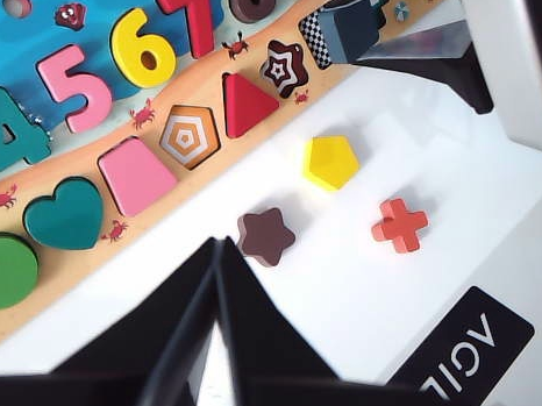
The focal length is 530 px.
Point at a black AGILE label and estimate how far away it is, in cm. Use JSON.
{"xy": [478, 340], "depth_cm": 32.3}
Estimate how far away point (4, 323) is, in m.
0.21
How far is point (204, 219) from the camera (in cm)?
24.9
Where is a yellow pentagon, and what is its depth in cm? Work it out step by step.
Position in the image: (332, 163)
Opposite edges: (332, 136), (332, 190)
Size in pixels = 190 − 136 = 54 px
True size ≈ 2.8 cm
Distance from the camera = focal length × true size ÷ size in pixels = 530 × 2.8 ÷ 54 = 27.5 cm
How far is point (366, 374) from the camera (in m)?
0.29
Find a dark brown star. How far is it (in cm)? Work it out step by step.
Position in the image: (266, 236)
Opposite edges: (251, 214), (278, 261)
Size in pixels = √((278 − 251)² + (261 − 214)²) = 54 px
True size ≈ 2.6 cm
Distance from the camera = focal length × true size ÷ size in pixels = 530 × 2.6 ÷ 54 = 25.5 cm
